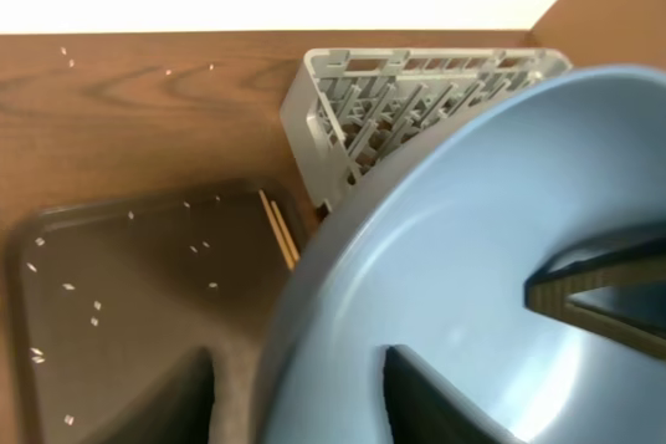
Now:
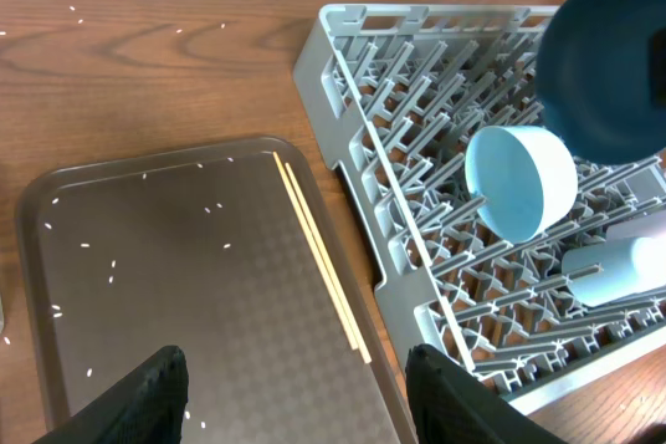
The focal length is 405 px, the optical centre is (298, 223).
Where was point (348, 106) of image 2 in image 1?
[333, 145]
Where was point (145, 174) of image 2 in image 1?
[132, 214]
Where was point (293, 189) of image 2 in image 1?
[280, 227]
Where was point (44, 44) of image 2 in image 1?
[34, 86]
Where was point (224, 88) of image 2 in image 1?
[212, 128]
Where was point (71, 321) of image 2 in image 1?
[53, 366]
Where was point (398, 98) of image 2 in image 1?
[382, 137]
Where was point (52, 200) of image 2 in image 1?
[38, 242]
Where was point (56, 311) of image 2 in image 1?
[38, 356]
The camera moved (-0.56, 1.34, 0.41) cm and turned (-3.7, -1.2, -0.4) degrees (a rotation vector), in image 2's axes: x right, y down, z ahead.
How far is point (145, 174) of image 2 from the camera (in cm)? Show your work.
Same point in image 1: (132, 214)
Lens distortion: small
Without the rotation = (132, 214) rotated by (3.7, 1.2, 0.4) degrees = (141, 187)
Parallax in y = 187 - 174 = 13 px
Pixels from centre = 187 - 223 = -36 px
Depth = (focal length * move down - pixels from centre * move ahead) / parallax = (405 * 1.34 - (-36) * 0.41) / 13 = (542.7 - (-14.76)) / 13 = 557.46 / 13 = 42.9 cm
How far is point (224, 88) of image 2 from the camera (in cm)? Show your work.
Same point in image 1: (212, 128)
Lens distortion: small
Without the rotation = (212, 128) rotated by (3.7, 1.2, 0.4) degrees = (220, 100)
Parallax in y = 100 - 88 = 12 px
Pixels from centre = 100 - 223 = -123 px
Depth = (focal length * move down - pixels from centre * move ahead) / parallax = (405 * 1.34 - (-123) * 0.41) / 12 = (542.7 - (-50.43)) / 12 = 593.13 / 12 = 49.4 cm
